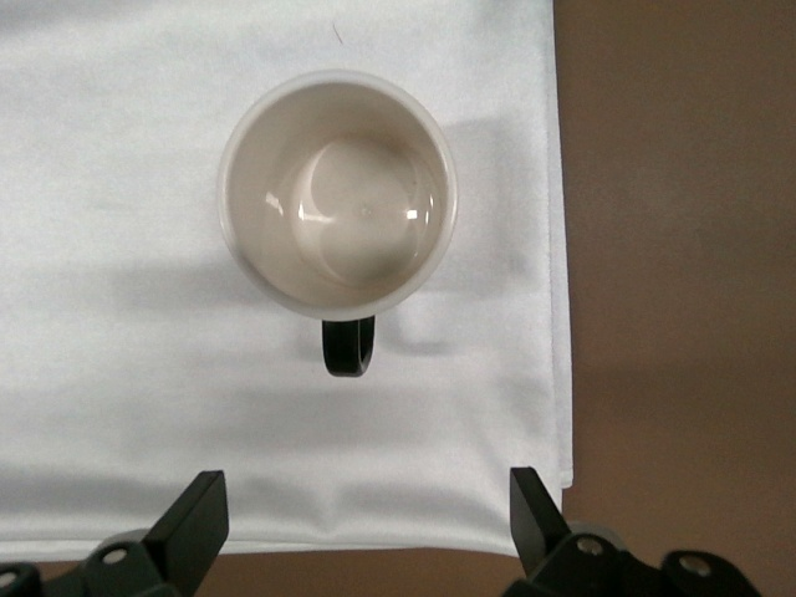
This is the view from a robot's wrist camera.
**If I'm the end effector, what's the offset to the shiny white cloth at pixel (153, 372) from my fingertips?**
left: 5.3 inches / up: 0.1 inches / forward: 4.9 inches

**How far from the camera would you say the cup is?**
approximately 10.6 inches

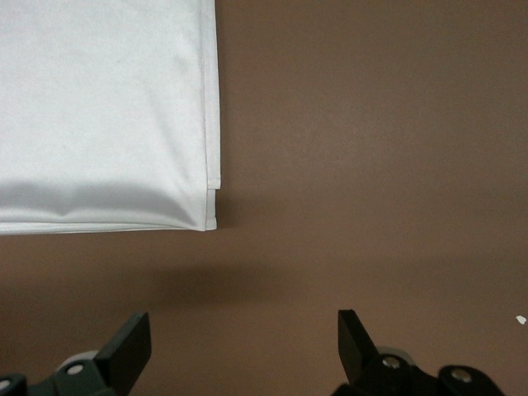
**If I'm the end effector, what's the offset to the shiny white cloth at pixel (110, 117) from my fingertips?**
left: 5.2 inches / up: 4.7 inches / forward: 5.7 inches

